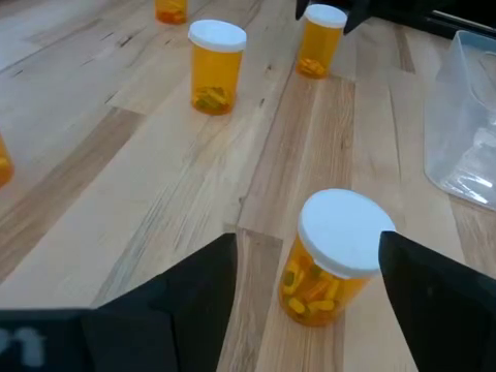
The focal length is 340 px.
tcp to the pill bottle located at column 333, row 264 along the approach axis, how far
(Unit: mm)
Answer: 26 mm from the fingertips.
Please give the horizontal and the vertical move that line up the jaws with the pill bottle located at column 333, row 264. (Unit: mm)
Answer: Needs 12 mm right and 23 mm down to point at the pill bottle located at column 333, row 264.
Looking at the gripper, is the white cap located at column 344, row 221 off to its left or its right?
Answer: For the white cap located at column 344, row 221, it's right.
